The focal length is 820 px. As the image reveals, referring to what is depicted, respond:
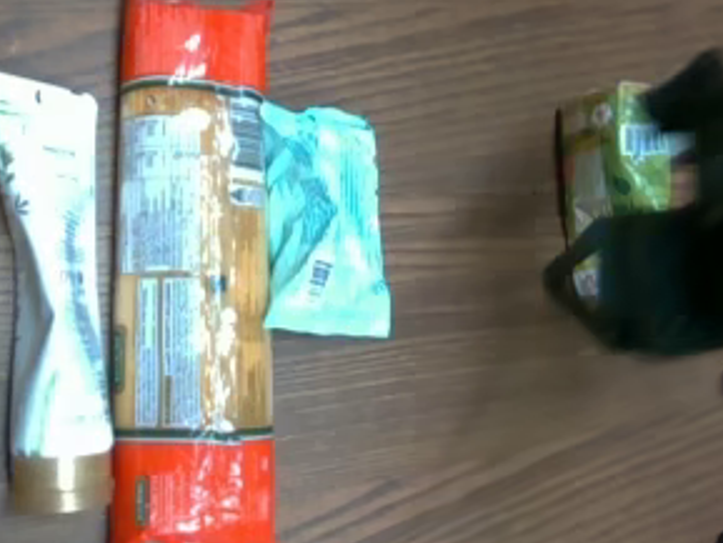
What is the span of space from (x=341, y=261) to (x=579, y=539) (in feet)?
0.78

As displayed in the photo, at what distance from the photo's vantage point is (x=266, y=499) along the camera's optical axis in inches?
16.37

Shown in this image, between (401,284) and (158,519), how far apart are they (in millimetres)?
199

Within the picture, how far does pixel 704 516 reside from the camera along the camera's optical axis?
1.838 ft

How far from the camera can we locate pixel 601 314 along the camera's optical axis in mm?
404

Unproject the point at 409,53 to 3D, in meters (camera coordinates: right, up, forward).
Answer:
(0.028, 0.136, 0.518)

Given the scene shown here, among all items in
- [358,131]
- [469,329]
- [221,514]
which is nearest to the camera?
[221,514]

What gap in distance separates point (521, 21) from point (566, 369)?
0.23 metres

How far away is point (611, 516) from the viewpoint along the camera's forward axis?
531 millimetres

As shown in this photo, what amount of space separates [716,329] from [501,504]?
186 mm

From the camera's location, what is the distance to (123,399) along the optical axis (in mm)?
393

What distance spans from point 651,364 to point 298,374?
24.8 centimetres

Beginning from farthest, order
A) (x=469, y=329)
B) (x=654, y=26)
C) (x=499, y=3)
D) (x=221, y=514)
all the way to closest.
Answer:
(x=654, y=26), (x=499, y=3), (x=469, y=329), (x=221, y=514)

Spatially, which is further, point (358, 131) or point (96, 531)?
point (358, 131)

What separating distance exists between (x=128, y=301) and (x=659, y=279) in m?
0.25

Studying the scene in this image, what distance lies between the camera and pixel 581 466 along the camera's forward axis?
20.76 inches

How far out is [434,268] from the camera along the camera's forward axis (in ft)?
1.65

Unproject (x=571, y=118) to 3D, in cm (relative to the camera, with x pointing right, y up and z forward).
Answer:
(13.1, 9.6, 53.7)

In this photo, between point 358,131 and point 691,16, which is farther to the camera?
point 691,16

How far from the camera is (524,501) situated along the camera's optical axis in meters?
0.51

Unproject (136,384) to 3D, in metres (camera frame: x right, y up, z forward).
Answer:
(-0.112, -0.056, 0.393)

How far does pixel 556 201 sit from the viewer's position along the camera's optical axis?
54.8 cm

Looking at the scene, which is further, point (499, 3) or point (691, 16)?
point (691, 16)
